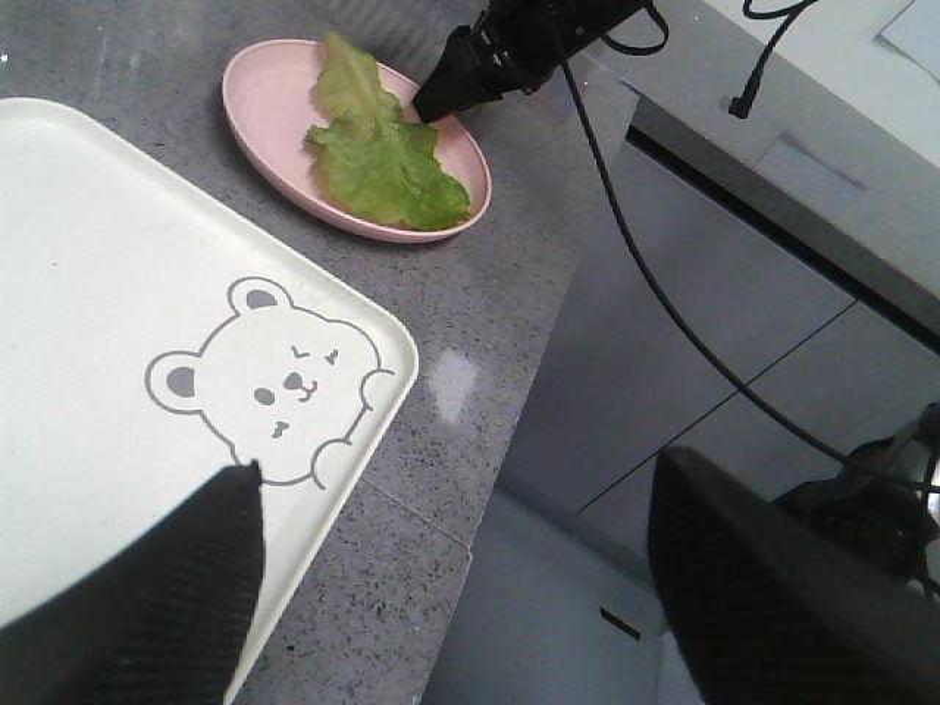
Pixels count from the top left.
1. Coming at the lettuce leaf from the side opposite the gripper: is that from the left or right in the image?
left
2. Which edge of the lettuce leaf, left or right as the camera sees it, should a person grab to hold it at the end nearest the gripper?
right
